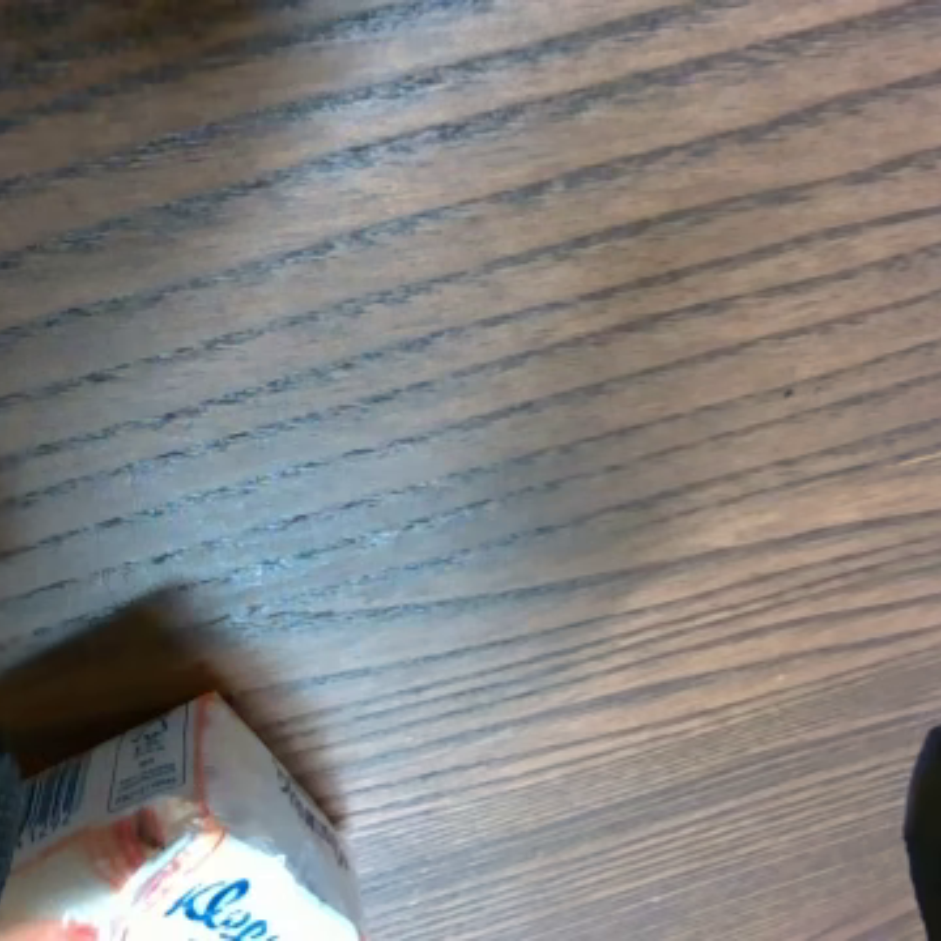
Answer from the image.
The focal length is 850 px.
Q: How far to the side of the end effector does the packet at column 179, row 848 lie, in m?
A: 0.034 m left.
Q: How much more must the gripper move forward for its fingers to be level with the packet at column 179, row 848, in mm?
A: I'd say 5 mm.
